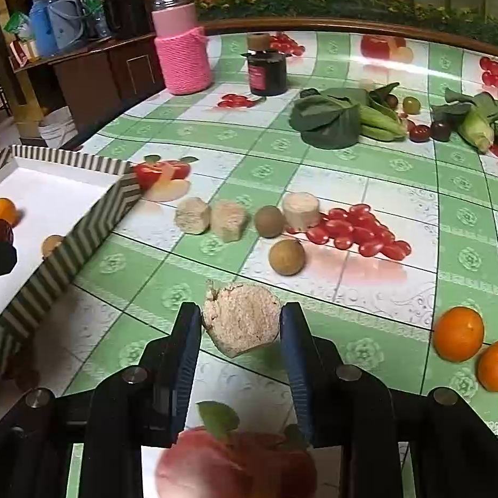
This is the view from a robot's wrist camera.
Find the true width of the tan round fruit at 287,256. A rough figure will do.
24 mm

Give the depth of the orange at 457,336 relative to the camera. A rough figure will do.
146 mm

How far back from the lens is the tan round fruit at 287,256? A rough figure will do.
211 mm

